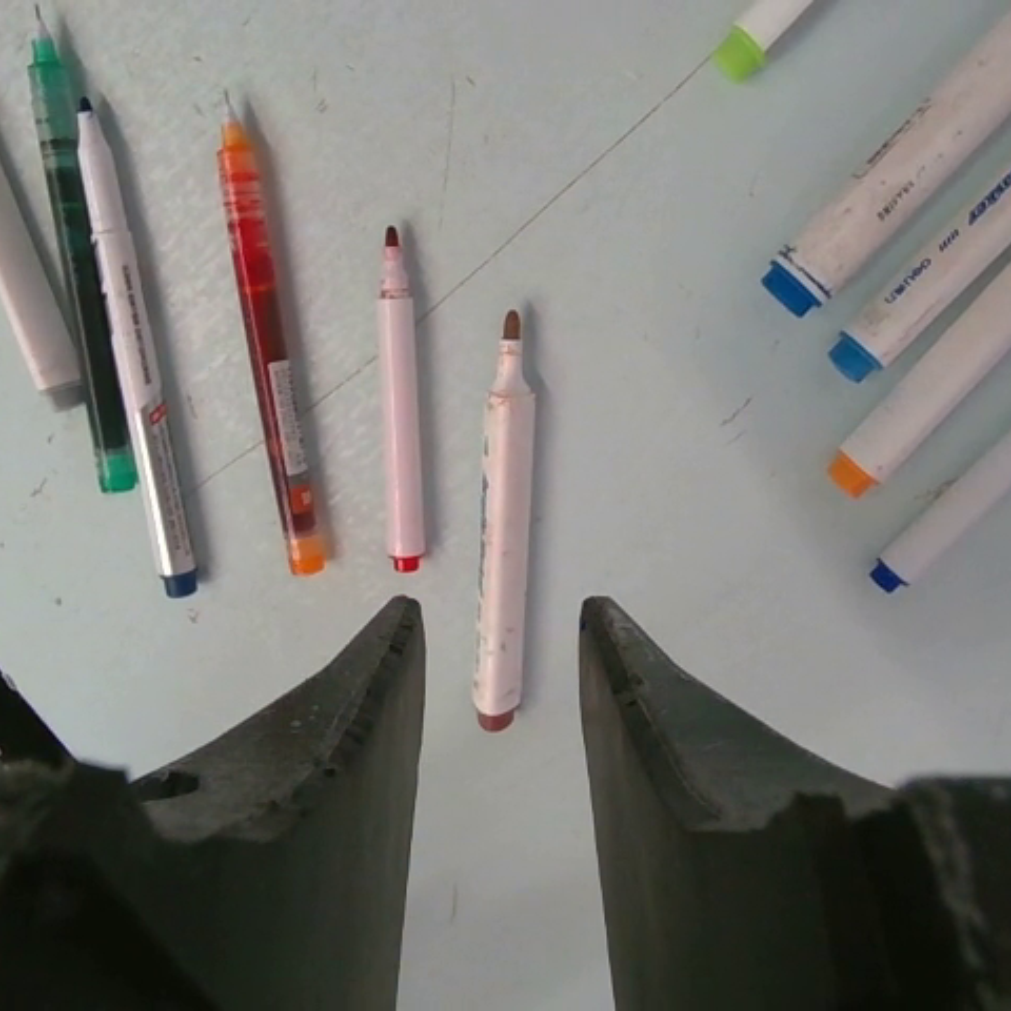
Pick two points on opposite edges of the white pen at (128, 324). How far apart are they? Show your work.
Actual span ≈ 13.2 cm
Opposite edges: (85, 99), (182, 597)
Span in the image = √((182 - 85)² + (597 - 99)²) = 507 px
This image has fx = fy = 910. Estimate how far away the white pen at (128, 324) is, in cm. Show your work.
Distance = focal length · actual span / span in the image = 910 · 13.2 / 507 = 23.7 cm
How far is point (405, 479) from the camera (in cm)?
23.4
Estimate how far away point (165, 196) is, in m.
0.233
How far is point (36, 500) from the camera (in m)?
0.266
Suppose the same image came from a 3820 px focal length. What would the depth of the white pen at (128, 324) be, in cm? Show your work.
Distance = focal length · actual span / span in the image = 3820 · 13.2 / 507 = 99.5 cm
